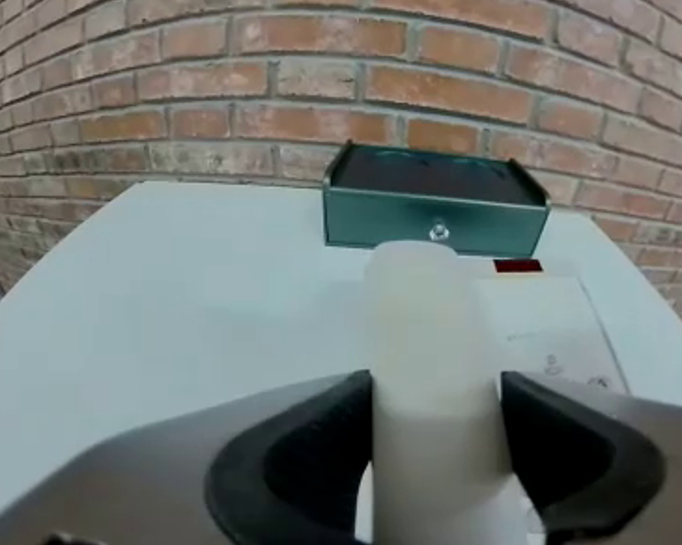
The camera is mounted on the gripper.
Question: Which object, the point at 335,206 or the point at 419,458, has more distance to the camera?
Answer: The point at 335,206, I'd say.

Question: Which object, the point at 522,53 or the point at 626,351, has more distance to the camera?
Answer: The point at 522,53, I'd say.

Question: Which object, the point at 658,344 or the point at 518,124, has more distance to the camera?
Answer: The point at 518,124, I'd say.

Question: What depth does the camera see the point at 602,245 at?
Answer: Roughly 0.288 metres from the viewpoint.

Question: How far would I have to move to get from the point at 602,245 to the point at 658,344 in a straight line?
Answer: I get 0.187 metres.

Question: what's the real distance the point at 626,351 to the point at 518,124
Answer: Roughly 0.330 metres.

Question: how far is the point at 522,53 from the point at 419,458 in real life
Answer: About 0.434 metres apart.

